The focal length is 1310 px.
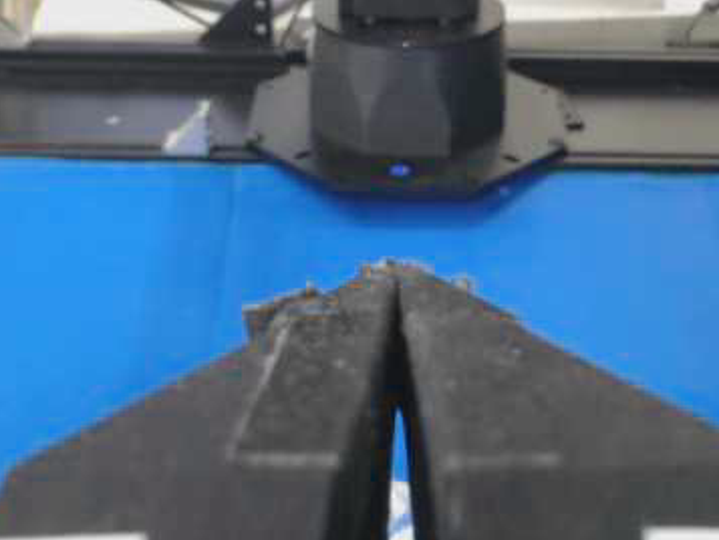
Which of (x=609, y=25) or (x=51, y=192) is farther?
(x=609, y=25)

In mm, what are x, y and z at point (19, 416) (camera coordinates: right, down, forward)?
(-152, 65, 592)

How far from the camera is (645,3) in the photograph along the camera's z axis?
1.104 m

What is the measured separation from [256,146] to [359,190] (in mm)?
83

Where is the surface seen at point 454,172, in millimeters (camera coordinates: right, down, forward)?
(55, -57, 765)

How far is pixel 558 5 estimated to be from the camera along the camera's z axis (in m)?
1.101

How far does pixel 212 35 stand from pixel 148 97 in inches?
3.23

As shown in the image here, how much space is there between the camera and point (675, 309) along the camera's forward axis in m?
0.674

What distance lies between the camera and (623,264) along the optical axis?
71.0 cm

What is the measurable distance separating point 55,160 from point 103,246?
0.112m

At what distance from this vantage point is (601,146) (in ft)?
2.718

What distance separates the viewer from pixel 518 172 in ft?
2.544

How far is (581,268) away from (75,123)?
0.349m

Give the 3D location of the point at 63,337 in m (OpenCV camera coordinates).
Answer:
(-0.144, 0.033, 0.643)

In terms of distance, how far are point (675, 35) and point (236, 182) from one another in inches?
18.95

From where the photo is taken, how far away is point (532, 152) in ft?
2.590

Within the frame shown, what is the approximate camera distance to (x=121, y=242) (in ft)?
2.358

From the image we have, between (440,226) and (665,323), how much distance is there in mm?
144

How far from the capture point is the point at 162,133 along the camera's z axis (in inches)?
33.08

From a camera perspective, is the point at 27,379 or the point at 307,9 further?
the point at 307,9
